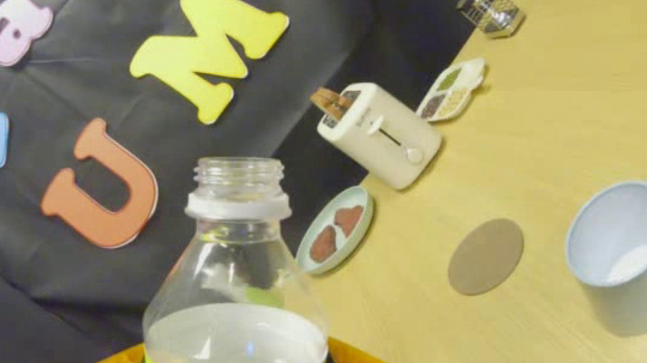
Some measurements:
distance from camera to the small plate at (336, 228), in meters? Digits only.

0.749

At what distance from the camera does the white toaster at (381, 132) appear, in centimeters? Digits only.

60.8

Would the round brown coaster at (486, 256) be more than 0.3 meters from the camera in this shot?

yes

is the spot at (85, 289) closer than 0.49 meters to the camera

no

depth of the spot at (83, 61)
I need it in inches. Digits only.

31.4

